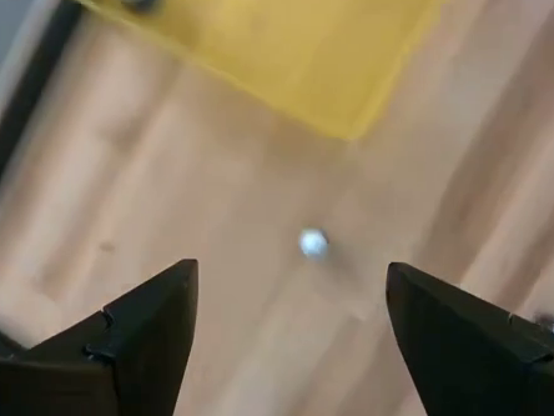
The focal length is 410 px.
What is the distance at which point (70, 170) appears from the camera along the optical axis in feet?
1.079

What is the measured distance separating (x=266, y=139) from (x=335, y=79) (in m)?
0.067

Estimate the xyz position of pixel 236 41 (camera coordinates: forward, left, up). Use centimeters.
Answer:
(31.1, 3.2, 12.8)

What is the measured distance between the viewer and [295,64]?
306 millimetres

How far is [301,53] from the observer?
305 millimetres

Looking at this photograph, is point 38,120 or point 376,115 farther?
point 38,120

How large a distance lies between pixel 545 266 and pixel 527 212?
1.56 inches

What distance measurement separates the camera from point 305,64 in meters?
0.305

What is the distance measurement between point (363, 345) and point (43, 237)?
27.5cm

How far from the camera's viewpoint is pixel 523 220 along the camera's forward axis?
28.8cm

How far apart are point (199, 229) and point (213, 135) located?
0.243 ft

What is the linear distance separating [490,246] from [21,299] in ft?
1.237

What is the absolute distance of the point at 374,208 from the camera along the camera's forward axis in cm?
29.9

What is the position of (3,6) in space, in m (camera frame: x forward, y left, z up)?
(1.219, 0.851, 0.624)

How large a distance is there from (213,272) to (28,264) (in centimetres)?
16.4

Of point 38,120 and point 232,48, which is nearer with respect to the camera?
point 232,48

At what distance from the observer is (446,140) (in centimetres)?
29.3

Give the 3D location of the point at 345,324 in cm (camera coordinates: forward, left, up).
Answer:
(30.3, -5.0, -8.7)

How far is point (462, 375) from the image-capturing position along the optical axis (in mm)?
76

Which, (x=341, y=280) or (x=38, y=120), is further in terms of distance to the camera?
(x=38, y=120)

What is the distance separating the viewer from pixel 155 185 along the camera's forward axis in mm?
320
